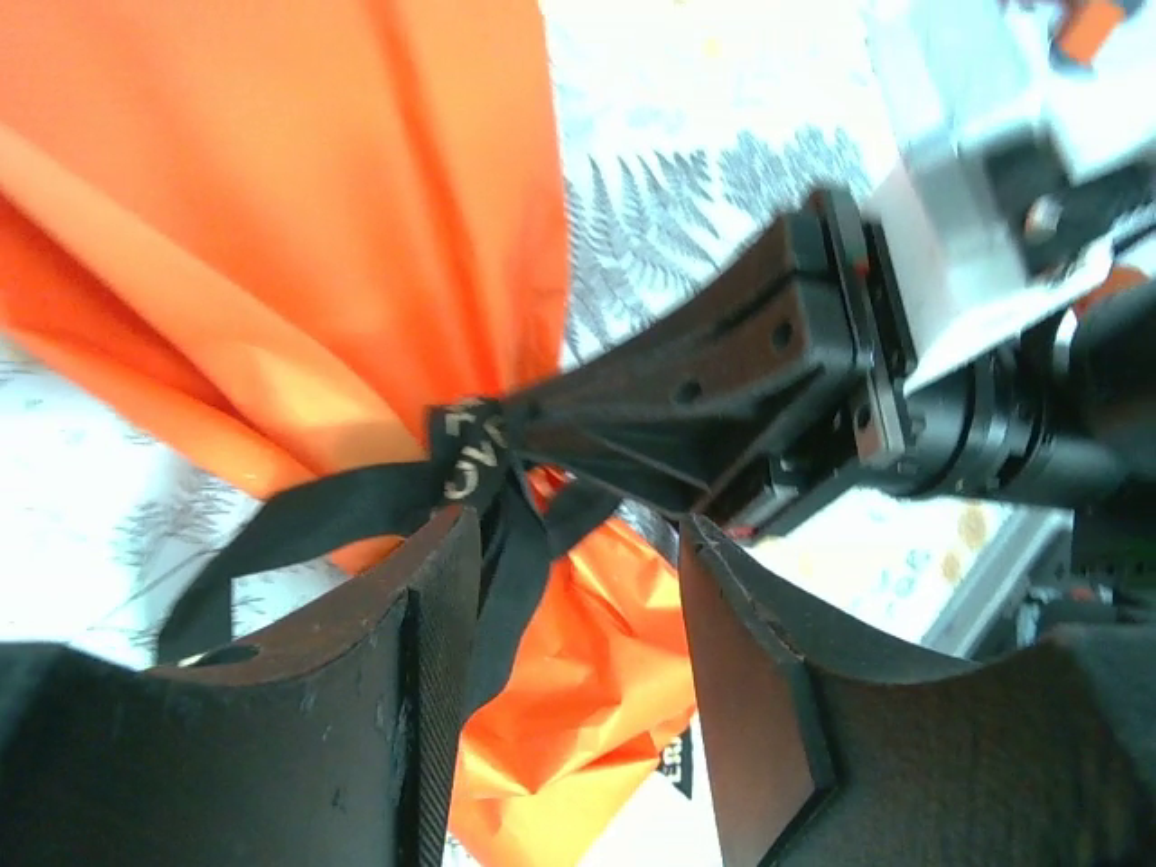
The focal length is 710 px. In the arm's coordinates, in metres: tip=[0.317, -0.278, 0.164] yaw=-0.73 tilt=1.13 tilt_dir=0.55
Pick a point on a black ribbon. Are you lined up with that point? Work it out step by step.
Black ribbon: at (475, 468)
Going straight down, the gripper lands at: (377, 541)
Offset right in the picture ~ 0.004 m
Offset up in the picture ~ 0.020 m
Picture right, in the arm's axes = (cos(yaw), sin(yaw)) = (cos(-0.73), sin(-0.73)) = (0.745, -0.667)
Picture up, in the arm's axes = (-sin(yaw), cos(yaw)) = (0.667, 0.745)
Move = offset right * picture right + offset up * picture up = 0.004 * (0.745, -0.667) + 0.020 * (0.667, 0.745) = (0.016, 0.012) m
Target = tip + move = (0.317, -0.278) + (0.016, 0.012) = (0.333, -0.266) m
Length of the move = sqrt(0.016**2 + 0.012**2) = 0.02000 m
Lined up (within 0.02 m)? 0.02000 >= 0.02, so no
